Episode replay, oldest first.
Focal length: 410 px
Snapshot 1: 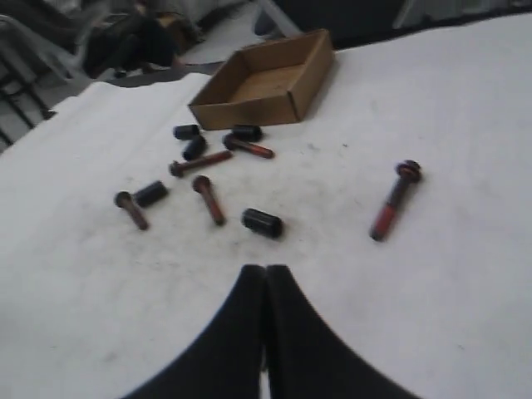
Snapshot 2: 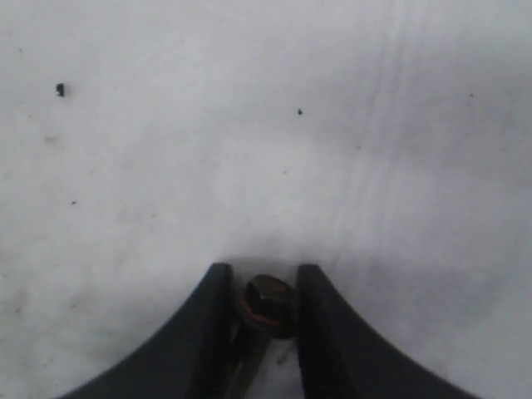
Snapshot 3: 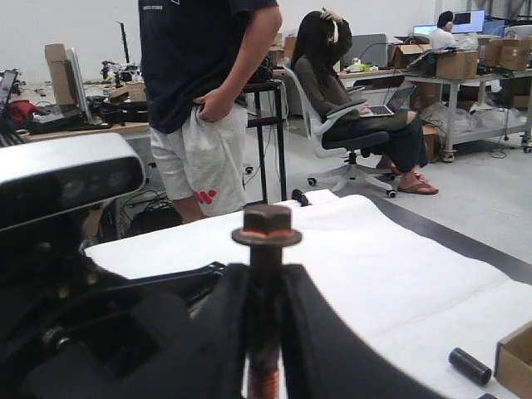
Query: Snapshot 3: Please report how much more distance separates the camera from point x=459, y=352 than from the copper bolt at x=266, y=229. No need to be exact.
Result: Around 11 inches
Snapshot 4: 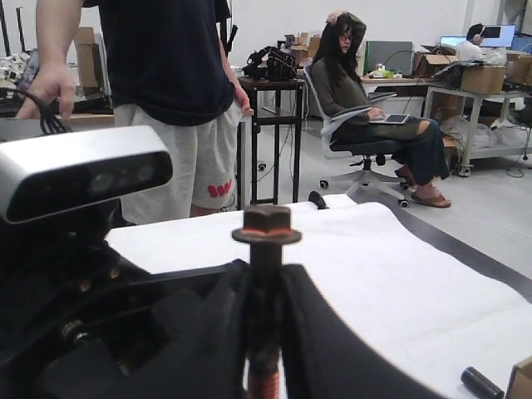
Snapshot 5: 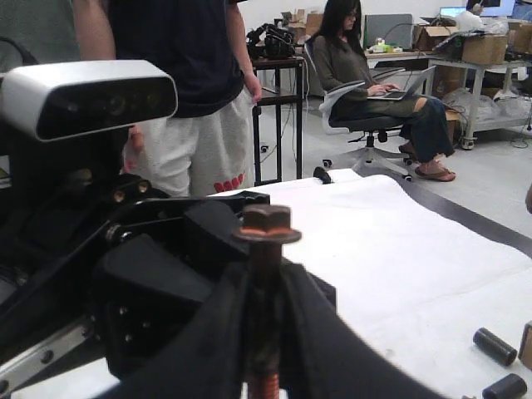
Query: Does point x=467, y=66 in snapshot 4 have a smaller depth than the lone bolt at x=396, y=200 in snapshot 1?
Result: No
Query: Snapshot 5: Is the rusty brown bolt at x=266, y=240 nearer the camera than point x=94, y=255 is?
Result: Yes
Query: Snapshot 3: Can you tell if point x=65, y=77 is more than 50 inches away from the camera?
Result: Yes
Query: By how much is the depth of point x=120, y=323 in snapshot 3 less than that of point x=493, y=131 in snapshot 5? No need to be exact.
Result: 142 inches
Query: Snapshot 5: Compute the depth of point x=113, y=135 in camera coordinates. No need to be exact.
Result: Around 8 inches
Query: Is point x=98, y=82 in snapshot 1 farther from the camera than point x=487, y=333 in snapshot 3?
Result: Yes
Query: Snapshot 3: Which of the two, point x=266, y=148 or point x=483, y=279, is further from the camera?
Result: Point x=266, y=148
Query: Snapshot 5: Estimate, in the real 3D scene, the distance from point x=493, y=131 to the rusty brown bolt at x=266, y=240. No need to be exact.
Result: Around 167 inches
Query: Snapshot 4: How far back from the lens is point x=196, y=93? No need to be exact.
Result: Around 41 inches
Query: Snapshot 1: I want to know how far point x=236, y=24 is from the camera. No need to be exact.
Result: Around 132 inches
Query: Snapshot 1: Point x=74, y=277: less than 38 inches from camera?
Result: Yes
